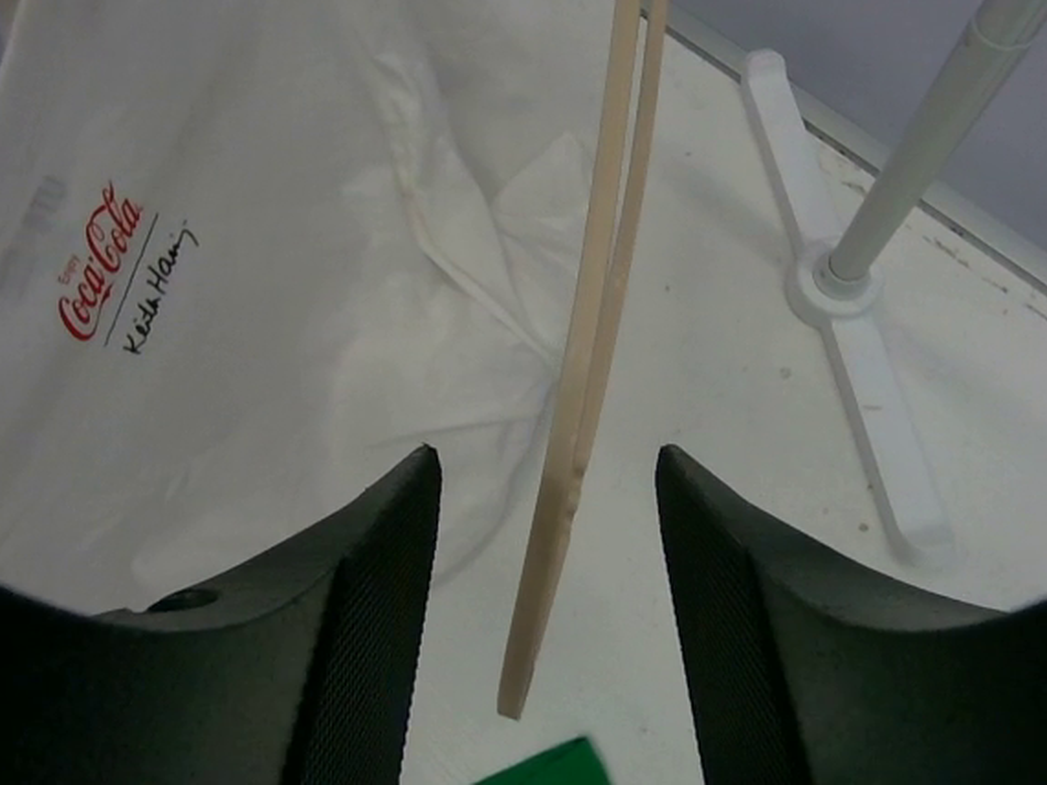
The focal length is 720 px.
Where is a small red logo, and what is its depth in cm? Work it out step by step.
Location: (110, 226)
Edges: (70, 332), (121, 200)
Size in pixels = √((121 − 70)² + (332 − 200)²) = 142 px
Real size ≈ 5.7 cm
Distance = focal length × real size ÷ size in pixels = 720 × 5.7 ÷ 142 = 28.9 cm
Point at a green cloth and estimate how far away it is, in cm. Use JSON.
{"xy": [567, 758], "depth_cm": 42.0}
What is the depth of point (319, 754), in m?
0.074
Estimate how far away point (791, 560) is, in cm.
8.8
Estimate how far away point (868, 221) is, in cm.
39.2
